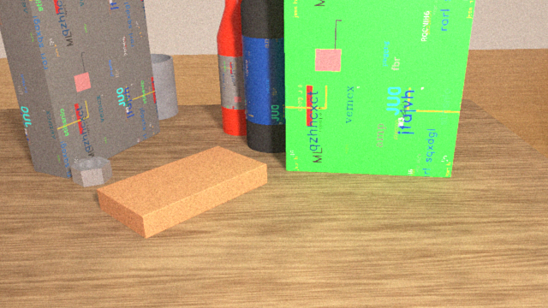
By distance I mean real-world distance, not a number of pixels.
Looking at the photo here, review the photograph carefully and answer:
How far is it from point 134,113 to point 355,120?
31.1 cm

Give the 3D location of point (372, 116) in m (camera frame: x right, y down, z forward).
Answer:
(0.113, -0.043, 0.569)

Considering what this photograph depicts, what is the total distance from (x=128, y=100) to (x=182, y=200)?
243mm

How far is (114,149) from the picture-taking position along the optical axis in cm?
66.7

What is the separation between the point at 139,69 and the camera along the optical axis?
69.0 cm

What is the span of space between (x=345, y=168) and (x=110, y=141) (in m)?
0.309

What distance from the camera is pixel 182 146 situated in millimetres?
694

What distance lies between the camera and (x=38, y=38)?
1.777ft

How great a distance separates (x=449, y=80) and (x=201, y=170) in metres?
0.290

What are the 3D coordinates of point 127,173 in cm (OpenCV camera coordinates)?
(-18.0, 2.4, 61.6)

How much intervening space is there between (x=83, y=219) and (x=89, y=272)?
0.325 ft

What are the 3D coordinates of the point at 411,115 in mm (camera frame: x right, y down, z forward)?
(156, -43, 561)

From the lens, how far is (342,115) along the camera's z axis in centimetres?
57.3

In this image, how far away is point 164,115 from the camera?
0.806m

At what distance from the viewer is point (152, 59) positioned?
0.843m

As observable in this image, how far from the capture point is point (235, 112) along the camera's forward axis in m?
0.716

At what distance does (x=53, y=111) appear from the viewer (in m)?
0.571
